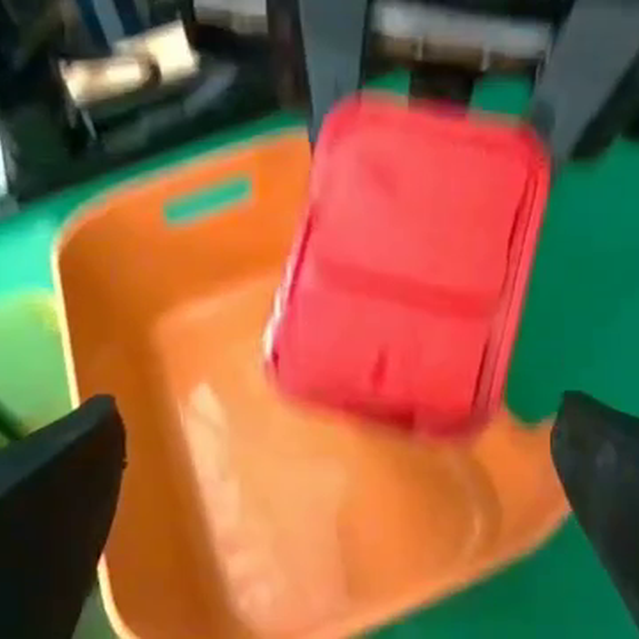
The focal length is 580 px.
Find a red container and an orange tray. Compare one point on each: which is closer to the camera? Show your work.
Red container: pixel (393, 329), depth ≈ 10.9 cm
Orange tray: pixel (306, 522), depth ≈ 24.1 cm
Depths: 10.9 < 24.1
Answer: red container
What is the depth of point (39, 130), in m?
0.381
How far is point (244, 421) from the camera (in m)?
0.273
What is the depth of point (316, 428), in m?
0.267
